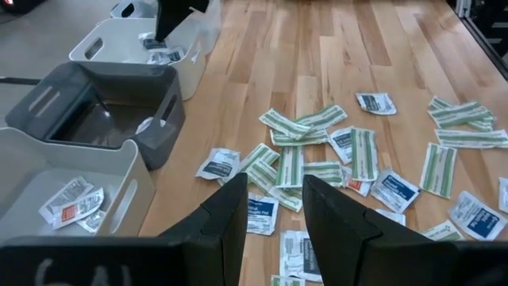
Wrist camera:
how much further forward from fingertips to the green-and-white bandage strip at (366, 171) 21 centimetres
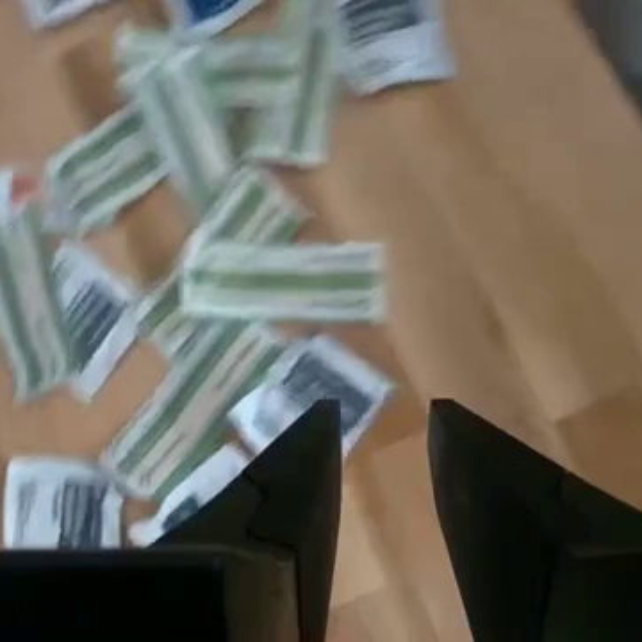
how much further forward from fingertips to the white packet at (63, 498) 11 centimetres
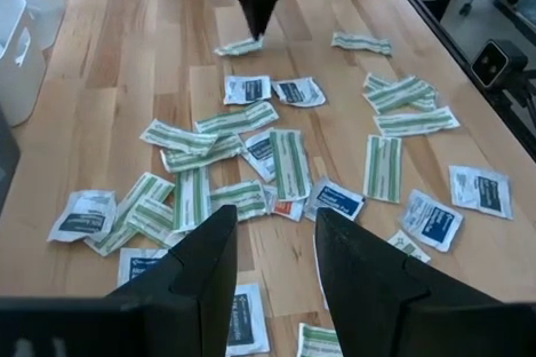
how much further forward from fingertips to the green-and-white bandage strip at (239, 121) 31 centimetres
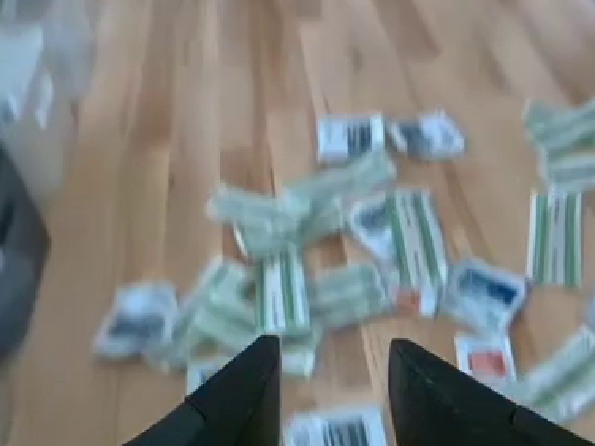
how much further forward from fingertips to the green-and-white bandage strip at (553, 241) 25 centimetres
